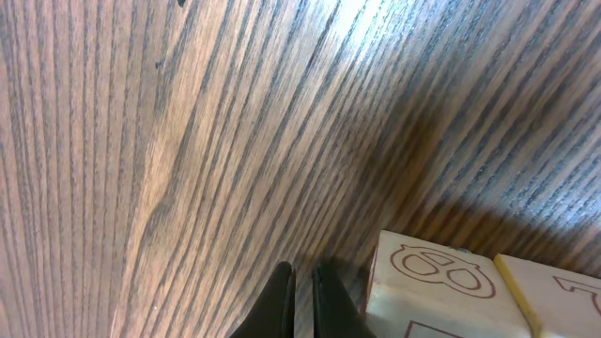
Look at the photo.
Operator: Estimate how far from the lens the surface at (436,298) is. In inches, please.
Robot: 2.5
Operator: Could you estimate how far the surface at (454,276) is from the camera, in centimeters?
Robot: 7.1
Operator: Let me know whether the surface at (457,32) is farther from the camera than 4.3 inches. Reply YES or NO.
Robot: NO.
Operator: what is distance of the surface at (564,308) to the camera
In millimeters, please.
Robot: 61
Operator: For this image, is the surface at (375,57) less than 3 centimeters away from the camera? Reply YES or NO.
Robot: NO.
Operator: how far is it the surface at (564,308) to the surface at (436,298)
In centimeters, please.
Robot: 2.5
